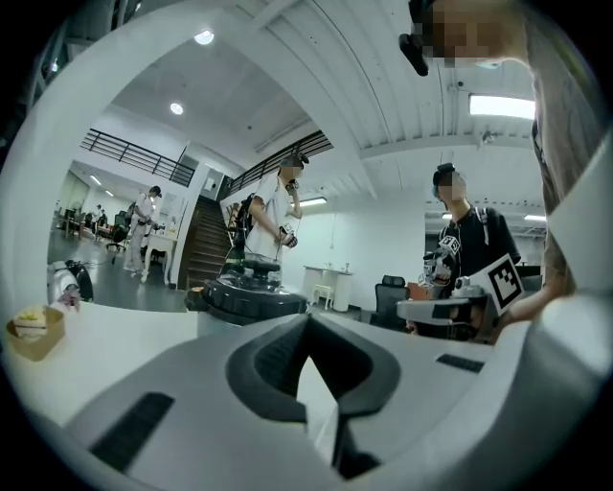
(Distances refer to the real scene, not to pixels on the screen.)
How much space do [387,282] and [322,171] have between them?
2.211 meters

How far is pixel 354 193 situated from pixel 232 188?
188.91 inches

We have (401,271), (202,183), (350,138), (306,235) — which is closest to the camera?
(350,138)

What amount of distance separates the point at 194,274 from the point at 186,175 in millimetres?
4754

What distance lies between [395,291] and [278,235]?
6.133 feet

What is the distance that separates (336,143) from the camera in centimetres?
166.6

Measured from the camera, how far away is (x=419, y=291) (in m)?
2.045

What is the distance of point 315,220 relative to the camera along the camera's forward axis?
3.807 metres

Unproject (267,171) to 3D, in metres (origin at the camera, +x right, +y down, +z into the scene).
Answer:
(-1.099, -2.059, 3.764)

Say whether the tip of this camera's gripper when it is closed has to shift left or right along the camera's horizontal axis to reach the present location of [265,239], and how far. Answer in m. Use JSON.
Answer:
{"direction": "left", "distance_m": 0.296}

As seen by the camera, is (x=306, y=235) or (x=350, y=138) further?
(x=306, y=235)

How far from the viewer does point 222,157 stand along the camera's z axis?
5.567 meters

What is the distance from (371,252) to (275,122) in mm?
5596

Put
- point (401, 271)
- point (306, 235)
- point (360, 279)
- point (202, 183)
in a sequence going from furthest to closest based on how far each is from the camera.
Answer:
point (306, 235) > point (360, 279) > point (401, 271) > point (202, 183)

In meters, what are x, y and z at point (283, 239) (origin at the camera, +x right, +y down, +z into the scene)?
(-0.163, -0.033, 1.034)

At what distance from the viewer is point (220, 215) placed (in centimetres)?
473.4

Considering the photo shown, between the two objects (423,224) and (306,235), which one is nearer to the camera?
(423,224)

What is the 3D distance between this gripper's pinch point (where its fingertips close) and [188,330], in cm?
53.9

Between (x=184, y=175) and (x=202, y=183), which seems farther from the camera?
(x=184, y=175)

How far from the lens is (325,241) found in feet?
11.437

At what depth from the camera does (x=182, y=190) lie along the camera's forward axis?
4275 millimetres

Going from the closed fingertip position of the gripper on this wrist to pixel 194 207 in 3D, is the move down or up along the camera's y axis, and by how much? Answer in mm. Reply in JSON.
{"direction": "up", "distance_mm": 629}

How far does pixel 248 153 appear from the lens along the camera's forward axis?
597.8 cm

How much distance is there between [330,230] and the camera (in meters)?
3.454

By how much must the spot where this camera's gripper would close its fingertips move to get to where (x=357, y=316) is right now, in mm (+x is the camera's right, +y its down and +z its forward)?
(932, 1292, 2289)

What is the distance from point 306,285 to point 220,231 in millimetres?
2988

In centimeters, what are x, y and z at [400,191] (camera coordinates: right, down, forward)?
(200.8, -111.8, 265.5)
